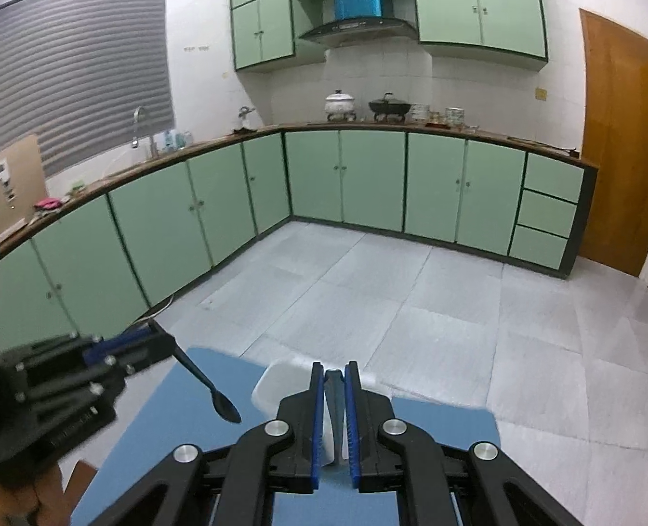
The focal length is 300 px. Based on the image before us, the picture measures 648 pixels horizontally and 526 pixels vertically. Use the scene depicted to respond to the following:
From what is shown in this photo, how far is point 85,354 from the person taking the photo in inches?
5.22

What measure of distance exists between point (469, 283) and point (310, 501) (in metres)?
1.52

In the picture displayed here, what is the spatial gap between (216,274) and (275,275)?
418 millimetres

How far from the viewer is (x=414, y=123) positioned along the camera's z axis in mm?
1732

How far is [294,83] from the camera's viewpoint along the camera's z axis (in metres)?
2.39

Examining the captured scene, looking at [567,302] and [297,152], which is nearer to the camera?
[567,302]

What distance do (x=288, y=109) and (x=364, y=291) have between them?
199.1 cm

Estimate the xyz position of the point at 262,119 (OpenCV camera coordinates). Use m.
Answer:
(-0.591, -1.392, 2.569)

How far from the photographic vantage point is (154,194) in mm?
1331

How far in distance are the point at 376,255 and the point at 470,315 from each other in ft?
2.40

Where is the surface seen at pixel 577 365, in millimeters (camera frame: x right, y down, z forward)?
(1164, 429, 921)

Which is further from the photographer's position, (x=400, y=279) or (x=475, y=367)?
(x=400, y=279)

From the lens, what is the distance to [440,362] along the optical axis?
1.08 metres

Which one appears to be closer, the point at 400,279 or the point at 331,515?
the point at 331,515

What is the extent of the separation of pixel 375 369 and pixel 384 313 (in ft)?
1.17

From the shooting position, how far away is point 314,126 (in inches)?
76.79

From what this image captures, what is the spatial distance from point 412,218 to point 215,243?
128.9 cm

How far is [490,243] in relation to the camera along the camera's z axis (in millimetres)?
1689

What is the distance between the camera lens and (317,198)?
224.1 centimetres

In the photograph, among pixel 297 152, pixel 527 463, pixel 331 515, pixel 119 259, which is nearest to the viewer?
pixel 331 515

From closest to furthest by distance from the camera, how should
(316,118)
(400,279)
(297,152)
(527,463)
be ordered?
(527,463), (400,279), (297,152), (316,118)

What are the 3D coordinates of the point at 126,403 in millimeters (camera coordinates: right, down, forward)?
(-852, 566, 949)

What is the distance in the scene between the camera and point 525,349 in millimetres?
1065
